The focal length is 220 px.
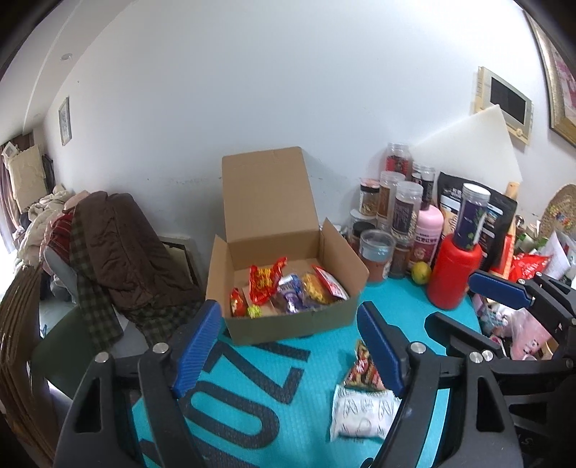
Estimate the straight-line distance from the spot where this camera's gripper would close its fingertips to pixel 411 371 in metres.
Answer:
0.08

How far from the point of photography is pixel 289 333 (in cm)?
36.5

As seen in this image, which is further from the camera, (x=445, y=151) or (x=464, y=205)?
(x=445, y=151)

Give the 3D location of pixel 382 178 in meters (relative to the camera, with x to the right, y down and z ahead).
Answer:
(0.216, -0.149, 0.454)

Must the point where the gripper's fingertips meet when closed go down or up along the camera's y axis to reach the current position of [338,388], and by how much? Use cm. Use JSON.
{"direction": "down", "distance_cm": 17.9}

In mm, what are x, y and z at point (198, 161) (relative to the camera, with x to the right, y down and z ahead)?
(-317, -295, 708)

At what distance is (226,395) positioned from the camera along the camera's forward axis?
281mm

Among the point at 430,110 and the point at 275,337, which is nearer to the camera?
the point at 275,337

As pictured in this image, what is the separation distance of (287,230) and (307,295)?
0.615 ft

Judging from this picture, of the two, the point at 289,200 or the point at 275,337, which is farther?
the point at 289,200

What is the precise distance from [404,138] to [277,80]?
1.245 ft

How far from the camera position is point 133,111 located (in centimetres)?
66.2

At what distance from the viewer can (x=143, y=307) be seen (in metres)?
0.67

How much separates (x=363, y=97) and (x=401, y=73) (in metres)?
0.13

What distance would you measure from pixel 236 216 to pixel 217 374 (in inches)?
14.07

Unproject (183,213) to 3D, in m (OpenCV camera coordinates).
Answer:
(-0.441, -0.128, 0.858)

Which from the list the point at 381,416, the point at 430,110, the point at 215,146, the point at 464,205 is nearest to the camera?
the point at 381,416

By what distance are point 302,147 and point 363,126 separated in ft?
0.60

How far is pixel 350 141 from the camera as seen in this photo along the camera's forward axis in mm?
532

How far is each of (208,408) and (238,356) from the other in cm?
11.3

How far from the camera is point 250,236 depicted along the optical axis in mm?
520

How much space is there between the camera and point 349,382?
276 mm

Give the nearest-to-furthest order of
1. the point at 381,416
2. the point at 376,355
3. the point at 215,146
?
the point at 376,355 < the point at 381,416 < the point at 215,146

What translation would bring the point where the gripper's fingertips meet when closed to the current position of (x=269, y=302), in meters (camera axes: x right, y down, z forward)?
(-0.034, 0.076, 0.278)

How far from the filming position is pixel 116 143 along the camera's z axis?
78.2cm

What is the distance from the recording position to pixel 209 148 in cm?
66.9

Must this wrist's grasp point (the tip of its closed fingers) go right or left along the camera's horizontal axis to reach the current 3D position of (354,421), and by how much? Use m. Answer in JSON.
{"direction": "right", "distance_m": 0.087}
